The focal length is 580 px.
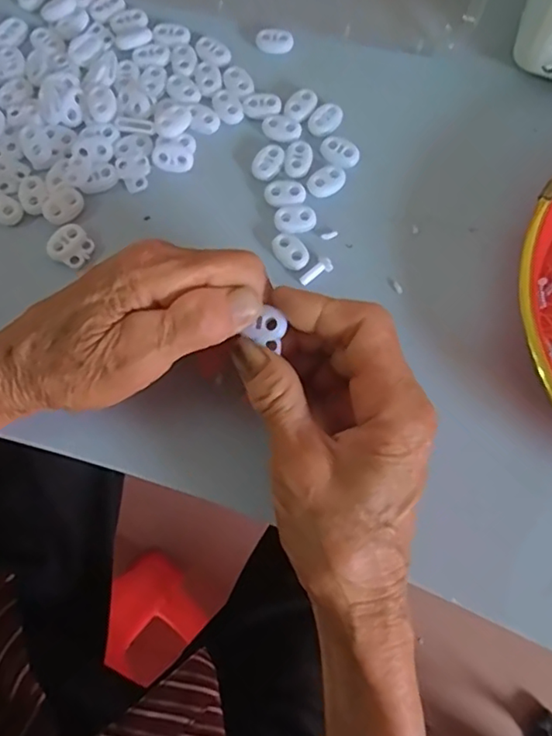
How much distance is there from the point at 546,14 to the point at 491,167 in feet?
0.254

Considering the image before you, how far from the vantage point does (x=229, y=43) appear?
0.347m

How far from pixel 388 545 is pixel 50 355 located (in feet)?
0.484

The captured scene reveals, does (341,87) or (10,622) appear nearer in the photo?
(341,87)

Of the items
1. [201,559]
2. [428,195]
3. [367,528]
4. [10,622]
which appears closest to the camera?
[367,528]

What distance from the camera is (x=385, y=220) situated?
0.319 metres

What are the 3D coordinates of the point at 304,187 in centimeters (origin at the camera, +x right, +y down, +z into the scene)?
(1.5, -9.9, 31.8)

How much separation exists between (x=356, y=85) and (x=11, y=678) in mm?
428

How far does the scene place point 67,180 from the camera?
1.028ft

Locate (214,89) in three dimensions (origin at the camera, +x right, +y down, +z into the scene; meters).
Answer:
(-0.035, -0.160, 0.336)

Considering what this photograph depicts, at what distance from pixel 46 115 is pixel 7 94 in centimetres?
3.3

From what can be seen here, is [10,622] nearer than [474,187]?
No

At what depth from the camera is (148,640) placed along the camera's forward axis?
0.636 m

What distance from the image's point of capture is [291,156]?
1.063ft

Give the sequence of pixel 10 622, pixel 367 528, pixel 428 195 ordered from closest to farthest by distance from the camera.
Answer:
1. pixel 367 528
2. pixel 428 195
3. pixel 10 622

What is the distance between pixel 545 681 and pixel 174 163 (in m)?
0.939

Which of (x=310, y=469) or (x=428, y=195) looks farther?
(x=428, y=195)

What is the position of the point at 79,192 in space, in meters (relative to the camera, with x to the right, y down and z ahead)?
(-0.106, -0.095, 0.315)

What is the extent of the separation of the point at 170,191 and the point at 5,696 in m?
0.336

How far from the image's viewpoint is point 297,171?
323 mm

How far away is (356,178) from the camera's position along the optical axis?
12.74 inches

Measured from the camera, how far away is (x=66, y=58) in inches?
13.20

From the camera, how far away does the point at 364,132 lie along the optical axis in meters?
0.331
